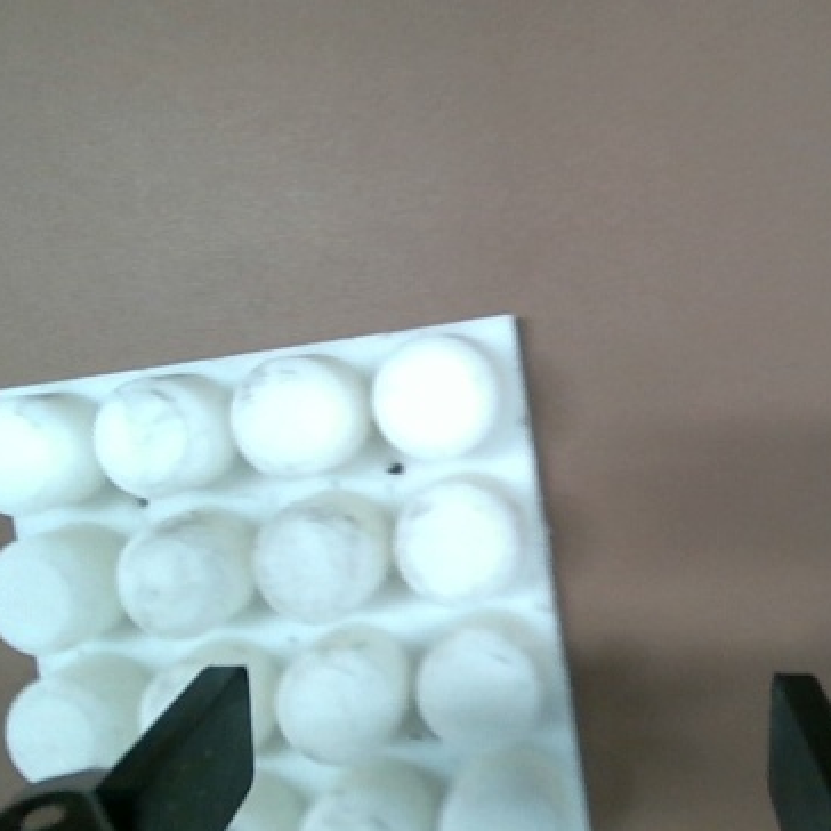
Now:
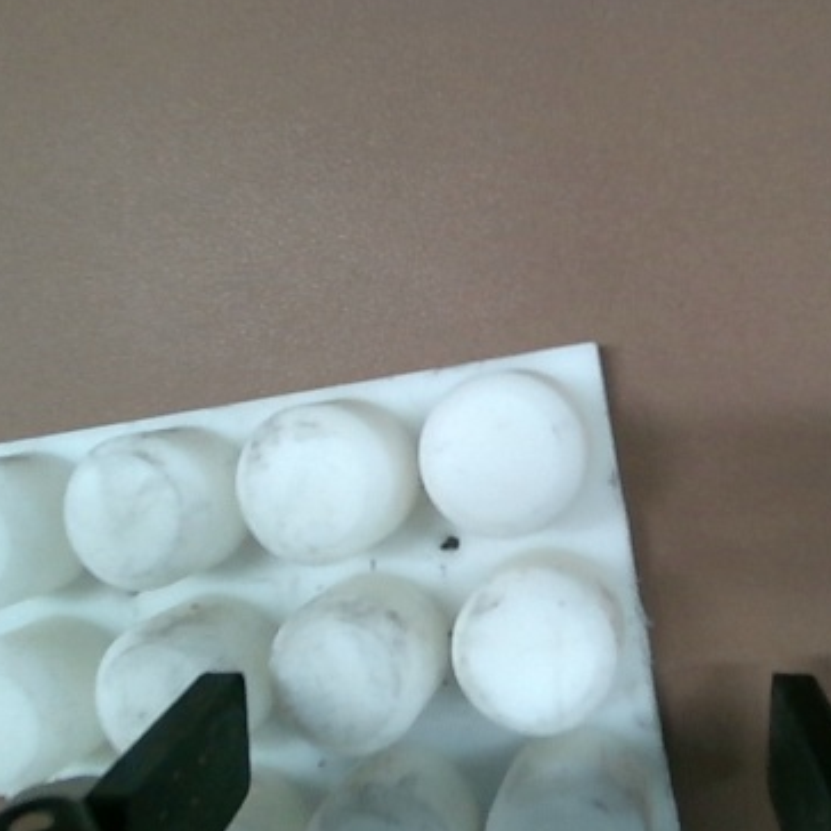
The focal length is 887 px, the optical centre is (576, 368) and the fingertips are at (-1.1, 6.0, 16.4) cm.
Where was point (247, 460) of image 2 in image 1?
[239, 398]
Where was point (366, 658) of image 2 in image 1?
[329, 549]
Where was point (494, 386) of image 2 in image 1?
[430, 347]
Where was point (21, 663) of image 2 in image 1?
[57, 553]
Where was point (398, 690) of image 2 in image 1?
[353, 573]
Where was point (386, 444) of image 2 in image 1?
[348, 390]
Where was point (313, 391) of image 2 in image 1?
[290, 348]
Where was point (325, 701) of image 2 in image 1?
[297, 582]
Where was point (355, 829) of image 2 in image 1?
[318, 678]
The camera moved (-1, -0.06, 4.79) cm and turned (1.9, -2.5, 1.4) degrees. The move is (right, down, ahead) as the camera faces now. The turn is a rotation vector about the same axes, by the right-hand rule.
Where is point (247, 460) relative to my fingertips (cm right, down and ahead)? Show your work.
Match in image 1: (239, 398)
Lens distortion: small
Corrected for the turn = (239, 398) rotated by (-1.9, 2.5, -1.4) degrees = (283, 434)
Disparity in x = 283 - 247 = 36 px
Pixels from centre = 283 - 576 = -293 px
Depth = (focal length * move right - pixels from centre * move ahead) / disparity = (887 * (-1) - (-293) * 4.79) / 36 = (-887 - (-1403.47)) / 36 = 516.47 / 36 = 14.3 cm
Right of the camera = (x - centre x) * depth / focal length = (247 - 576) * 14.3 / 887 = -5.3 cm
Down from the camera = (y - centre y) * depth / focal length = (460 - 368) * 14.3 / 887 = 1.5 cm
Offset = (right, down, depth) - fingertips = (-5.3, 1.5, 14.3) - (-1.1, 6.0, 16.4) = (-4.2, -4.5, -2.1) cm
Between the fingers? no
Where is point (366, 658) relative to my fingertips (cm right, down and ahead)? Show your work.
Match in image 1: (329, 549)
Lens distortion: small
Corrected for the turn = (329, 549) rotated by (-1.9, 2.5, -1.4) degrees = (373, 583)
Disparity in y = 583 - 658 = -75 px
Pixels from centre = 583 - 368 = 215 px
Depth = (focal length * move down - pixels from centre * move ahead) / disparity = (887 * (-0.06) - 215 * 4.79) / (-75) = (-53.22 - 1029.85) / (-75) = -1083.07 / (-75) = 14.4 cm
Right of the camera = (x - centre x) * depth / focal length = (366 - 576) * 14.4 / 887 = -3.4 cm
Down from the camera = (y - centre y) * depth / focal length = (658 - 368) * 14.4 / 887 = 4.7 cm
Offset = (right, down, depth) - fingertips = (-3.4, 4.7, 14.4) - (-1.1, 6.0, 16.4) = (-2.3, -1.3, -2.0) cm
Between the fingers? maybe
